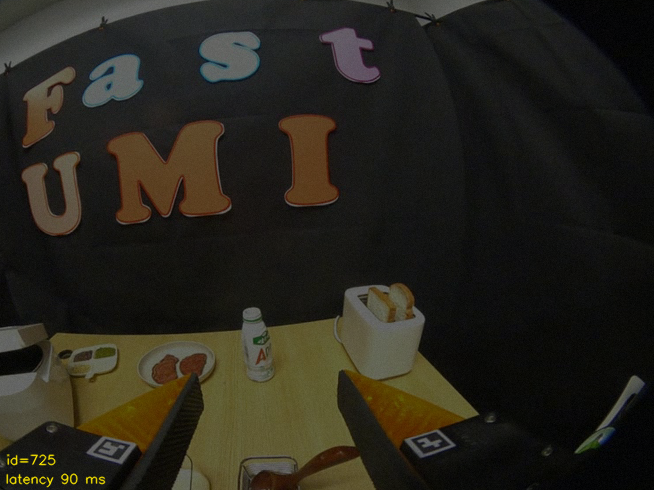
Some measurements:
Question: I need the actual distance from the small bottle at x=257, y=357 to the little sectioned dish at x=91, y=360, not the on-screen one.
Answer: 0.487m

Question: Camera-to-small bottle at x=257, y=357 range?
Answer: 0.497m

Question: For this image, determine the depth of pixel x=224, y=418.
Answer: 0.400m

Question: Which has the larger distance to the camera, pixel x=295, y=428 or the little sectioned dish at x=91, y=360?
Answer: the little sectioned dish at x=91, y=360

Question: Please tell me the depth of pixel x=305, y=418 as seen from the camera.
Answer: 0.416m

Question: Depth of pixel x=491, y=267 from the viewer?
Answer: 0.808m

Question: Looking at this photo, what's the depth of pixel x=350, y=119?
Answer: 0.789m

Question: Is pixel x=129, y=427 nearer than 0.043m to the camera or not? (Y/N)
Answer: N

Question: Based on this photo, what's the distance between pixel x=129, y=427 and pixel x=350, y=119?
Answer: 0.907m

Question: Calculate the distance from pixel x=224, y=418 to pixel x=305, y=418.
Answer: 0.154m

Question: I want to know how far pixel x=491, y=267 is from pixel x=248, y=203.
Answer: 0.806m

